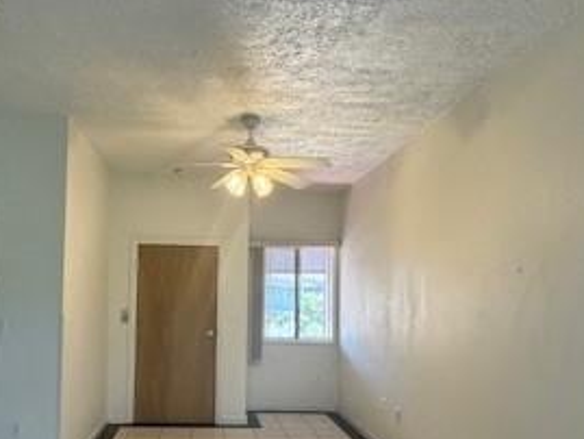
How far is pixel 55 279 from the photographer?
4167mm

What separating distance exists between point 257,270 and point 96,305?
2.22 meters

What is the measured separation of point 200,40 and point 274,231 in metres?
4.43

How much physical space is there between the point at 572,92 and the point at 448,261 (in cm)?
150

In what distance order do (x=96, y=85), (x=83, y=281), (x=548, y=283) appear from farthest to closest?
(x=83, y=281) > (x=96, y=85) > (x=548, y=283)

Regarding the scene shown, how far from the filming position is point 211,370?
254 inches

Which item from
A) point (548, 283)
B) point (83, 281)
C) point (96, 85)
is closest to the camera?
point (548, 283)

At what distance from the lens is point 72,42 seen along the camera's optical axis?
3.04 metres

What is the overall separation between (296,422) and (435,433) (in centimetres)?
266

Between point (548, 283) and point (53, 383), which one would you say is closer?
point (548, 283)

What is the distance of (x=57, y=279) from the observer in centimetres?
417

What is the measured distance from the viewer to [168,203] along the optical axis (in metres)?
6.48

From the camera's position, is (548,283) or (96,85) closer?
(548,283)

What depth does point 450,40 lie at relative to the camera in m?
3.15

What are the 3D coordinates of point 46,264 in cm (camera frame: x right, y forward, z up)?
(-173, 416, -32)

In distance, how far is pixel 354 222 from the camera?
6.72 metres

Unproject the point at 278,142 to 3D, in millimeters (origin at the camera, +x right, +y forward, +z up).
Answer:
(-132, 4930, 578)

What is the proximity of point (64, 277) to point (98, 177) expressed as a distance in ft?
5.10

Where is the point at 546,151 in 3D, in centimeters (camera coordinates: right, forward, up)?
(115, 304, 30)

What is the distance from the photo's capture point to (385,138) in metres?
4.95

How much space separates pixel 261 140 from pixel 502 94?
191cm
